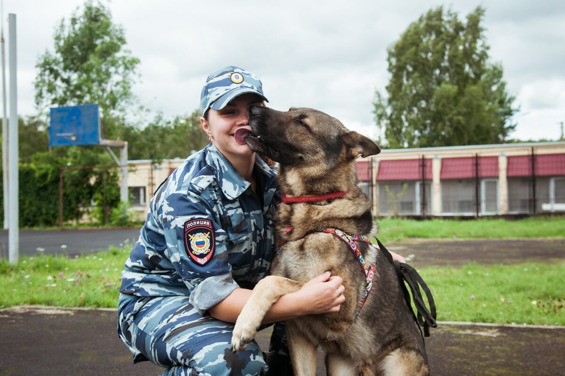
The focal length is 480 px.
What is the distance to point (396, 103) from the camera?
36062 millimetres

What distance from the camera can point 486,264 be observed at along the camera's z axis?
816cm

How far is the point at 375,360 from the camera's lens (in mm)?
2904

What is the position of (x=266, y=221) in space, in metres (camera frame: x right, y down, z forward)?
(-0.10, 0.22, 3.11)

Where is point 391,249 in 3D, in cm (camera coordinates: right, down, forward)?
(239, 134, 1052)

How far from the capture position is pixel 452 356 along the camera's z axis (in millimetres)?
3928

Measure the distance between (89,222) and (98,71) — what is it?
360 inches

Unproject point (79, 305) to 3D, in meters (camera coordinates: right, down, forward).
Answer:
(-2.37, 1.36, 5.57)

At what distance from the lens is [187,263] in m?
2.48

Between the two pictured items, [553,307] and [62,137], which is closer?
[553,307]

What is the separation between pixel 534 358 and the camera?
3824 mm

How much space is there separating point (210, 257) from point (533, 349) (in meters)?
3.10

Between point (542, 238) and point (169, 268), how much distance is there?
42.1ft

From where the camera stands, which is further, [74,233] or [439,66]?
[439,66]

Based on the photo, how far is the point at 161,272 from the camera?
2.82 metres

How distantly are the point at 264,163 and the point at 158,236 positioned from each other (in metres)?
0.97

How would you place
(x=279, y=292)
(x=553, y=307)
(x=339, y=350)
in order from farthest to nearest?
(x=553, y=307)
(x=339, y=350)
(x=279, y=292)

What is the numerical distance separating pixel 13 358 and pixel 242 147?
2718mm

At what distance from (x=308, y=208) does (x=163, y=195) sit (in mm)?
869

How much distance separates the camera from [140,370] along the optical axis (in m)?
3.71

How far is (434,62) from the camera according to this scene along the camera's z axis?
35250mm

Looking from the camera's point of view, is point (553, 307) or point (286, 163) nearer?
point (286, 163)

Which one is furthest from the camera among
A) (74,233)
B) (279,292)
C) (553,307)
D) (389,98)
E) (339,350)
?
(389,98)
